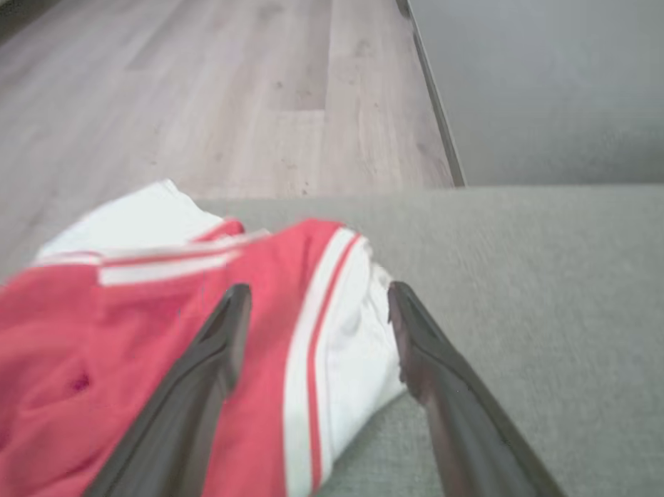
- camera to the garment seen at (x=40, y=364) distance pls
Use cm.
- Roughly 12.0 cm.
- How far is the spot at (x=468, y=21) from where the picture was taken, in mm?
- Roughly 612 mm.
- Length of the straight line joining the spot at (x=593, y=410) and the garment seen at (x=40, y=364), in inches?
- Roughly 8.3 in.
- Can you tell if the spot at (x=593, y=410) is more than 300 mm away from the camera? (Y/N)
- N.
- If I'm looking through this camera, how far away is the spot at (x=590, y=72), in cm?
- Roughly 37.5 cm.
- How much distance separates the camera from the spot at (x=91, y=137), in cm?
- Roughly 97.6 cm.
